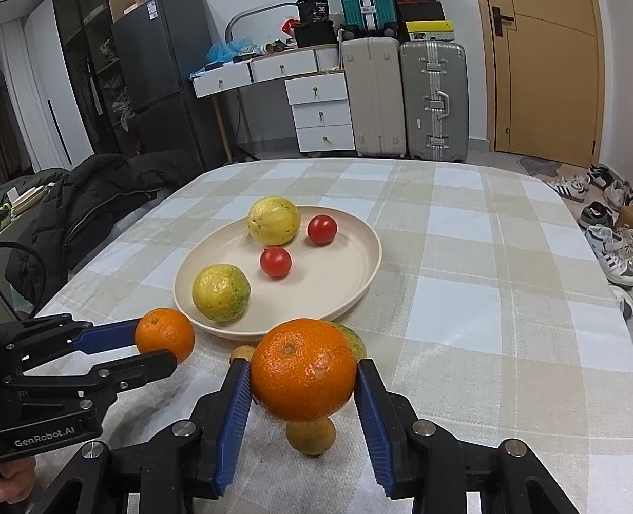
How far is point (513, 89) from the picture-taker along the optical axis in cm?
159.3

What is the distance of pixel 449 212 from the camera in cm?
37.3

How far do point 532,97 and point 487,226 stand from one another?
2.07 meters

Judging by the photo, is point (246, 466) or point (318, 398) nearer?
point (318, 398)

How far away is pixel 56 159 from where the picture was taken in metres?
2.28

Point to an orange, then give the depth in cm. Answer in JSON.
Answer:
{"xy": [304, 369], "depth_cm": 10.4}

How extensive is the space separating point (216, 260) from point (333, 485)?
261 mm

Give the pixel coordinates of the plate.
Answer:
(355, 291)

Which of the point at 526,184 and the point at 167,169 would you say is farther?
the point at 167,169

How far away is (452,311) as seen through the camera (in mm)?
241

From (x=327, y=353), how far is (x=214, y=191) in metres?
0.50

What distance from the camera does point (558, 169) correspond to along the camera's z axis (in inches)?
64.10

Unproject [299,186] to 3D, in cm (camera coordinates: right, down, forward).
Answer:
(-2.6, -11.3, 49.6)

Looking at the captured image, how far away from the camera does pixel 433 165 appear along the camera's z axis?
0.51 metres

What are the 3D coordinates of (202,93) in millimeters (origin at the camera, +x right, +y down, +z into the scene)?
(-720, -1092, 1765)

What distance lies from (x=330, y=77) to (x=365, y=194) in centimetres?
143.5

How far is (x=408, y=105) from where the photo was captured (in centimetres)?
151.4

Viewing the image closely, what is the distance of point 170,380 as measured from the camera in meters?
0.22

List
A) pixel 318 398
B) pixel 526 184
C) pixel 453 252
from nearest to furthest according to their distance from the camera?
pixel 318 398 < pixel 453 252 < pixel 526 184
